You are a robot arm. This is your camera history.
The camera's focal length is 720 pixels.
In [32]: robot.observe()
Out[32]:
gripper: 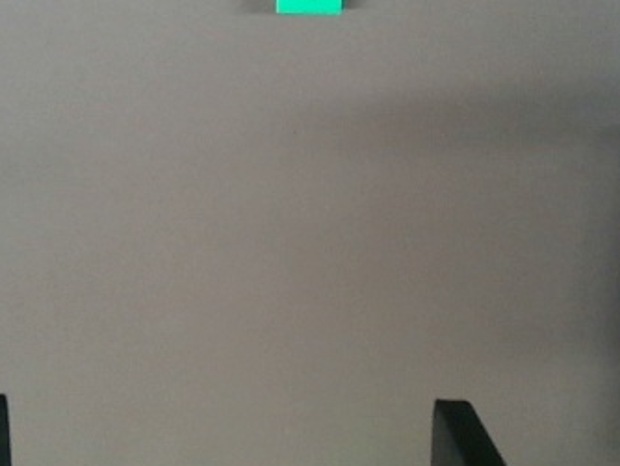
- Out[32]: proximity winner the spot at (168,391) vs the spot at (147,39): the spot at (147,39)
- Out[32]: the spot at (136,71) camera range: 425 mm
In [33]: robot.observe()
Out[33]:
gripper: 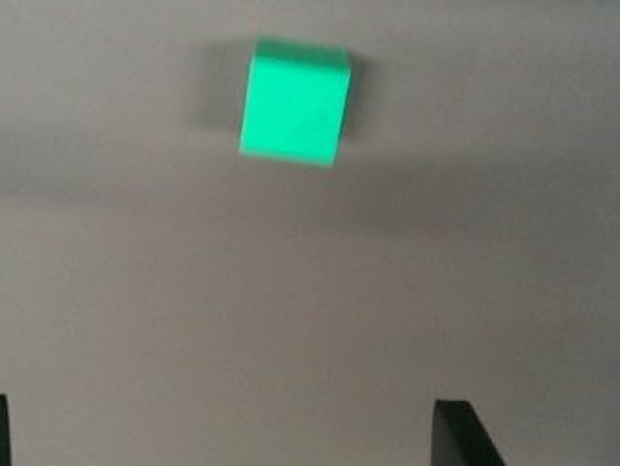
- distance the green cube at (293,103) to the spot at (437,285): 119 mm
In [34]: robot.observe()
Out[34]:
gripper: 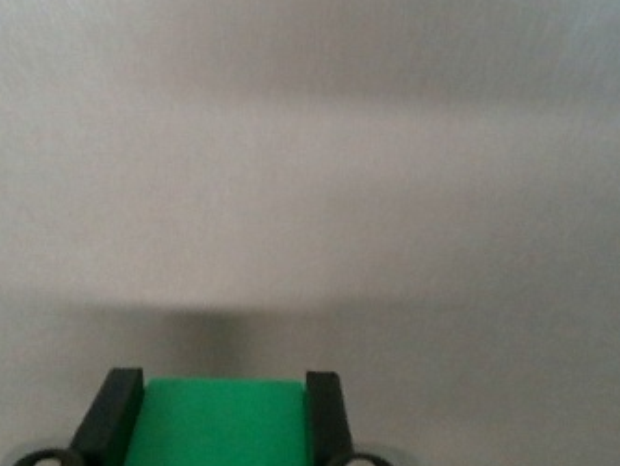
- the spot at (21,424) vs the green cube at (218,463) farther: the spot at (21,424)
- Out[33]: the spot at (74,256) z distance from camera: 319 mm
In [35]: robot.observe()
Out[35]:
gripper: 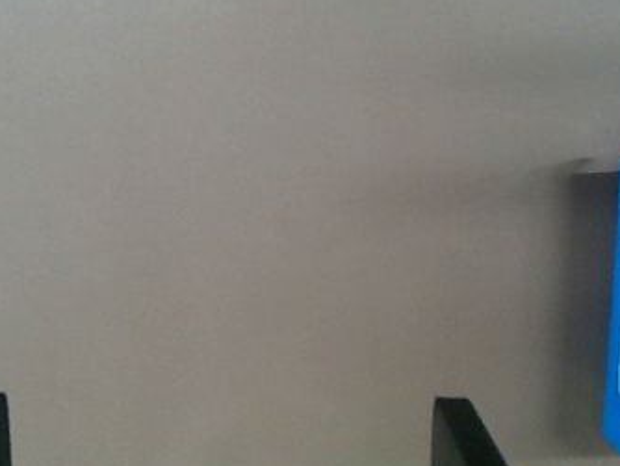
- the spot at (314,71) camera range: 576 mm
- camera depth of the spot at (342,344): 658 mm
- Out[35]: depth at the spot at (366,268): 632 mm
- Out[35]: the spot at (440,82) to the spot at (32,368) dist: 452 mm
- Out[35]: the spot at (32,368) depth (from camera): 672 mm
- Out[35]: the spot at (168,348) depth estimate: 662 mm
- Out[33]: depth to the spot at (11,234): 314 mm
